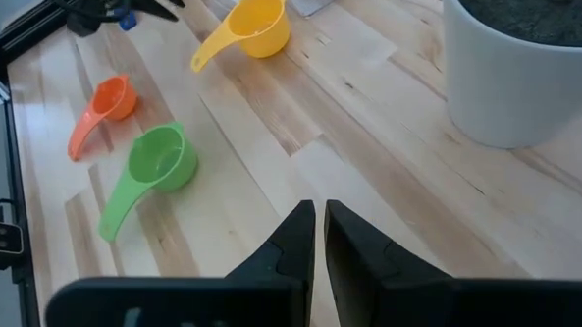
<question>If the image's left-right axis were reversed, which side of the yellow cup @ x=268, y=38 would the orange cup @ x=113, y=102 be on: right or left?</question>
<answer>right</answer>
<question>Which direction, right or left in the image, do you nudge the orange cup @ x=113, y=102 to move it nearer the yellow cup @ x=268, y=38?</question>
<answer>right</answer>
